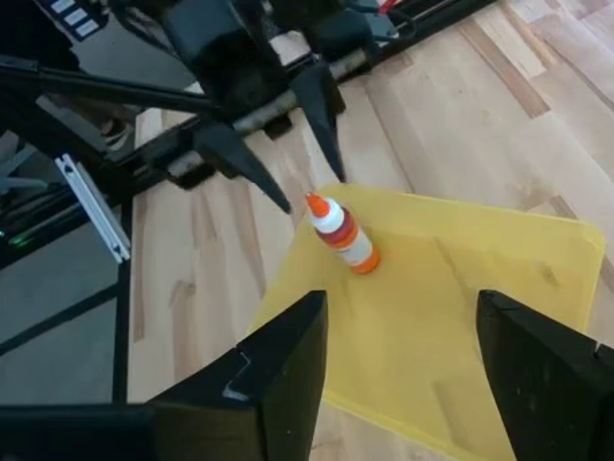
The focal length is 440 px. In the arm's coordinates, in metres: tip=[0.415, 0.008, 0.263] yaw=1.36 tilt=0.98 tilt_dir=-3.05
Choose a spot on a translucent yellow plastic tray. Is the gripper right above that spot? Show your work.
Translucent yellow plastic tray: at (460, 247)
Going straight down, the gripper lands at: (532, 442)
Gap right in the picture ≈ -0.034 m
Gap up in the picture ≈ 0.170 m
Picture right, in the arm's axes = (cos(yaw), sin(yaw)) = (cos(1.36), sin(1.36)) = (0.209, 0.978)
Picture up, in the arm's axes = (-sin(yaw), cos(yaw)) = (-0.978, 0.209)
Move = gap right × picture right + gap up × picture up = -0.034 × (0.209, 0.978) + 0.170 × (-0.978, 0.209) = (-0.173, 0.002) m
Target = tip + move = (0.415, 0.008) + (-0.173, 0.002) = (0.242, 0.010) m
Distance to move = √((-0.173)² + 0.002²) = 0.173 m
Lined up (within 0.02 m)? 0.173 ≥ 0.02, so no
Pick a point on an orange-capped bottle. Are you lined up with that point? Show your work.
Orange-capped bottle: at (340, 233)
Going straight down, the gripper lands at: (532, 442)
Gap right in the picture ≈ -0.116 m
Gap up in the picture ≈ 0.157 m
Picture right, in the arm's axes = (cos(yaw), sin(yaw)) = (cos(1.36), sin(1.36)) = (0.209, 0.978)
Picture up, in the arm's axes = (-sin(yaw), cos(yaw)) = (-0.978, 0.209)
Move = gap right × picture right + gap up × picture up = -0.116 × (0.209, 0.978) + 0.157 × (-0.978, 0.209) = (-0.178, -0.081) m
Target = tip + move = (0.415, 0.008) + (-0.178, -0.081) = (0.237, -0.073) m
Distance to move = √((-0.178)² + (-0.081)²) = 0.196 m
Lined up (within 0.02 m)? 0.196 ≥ 0.02, so no
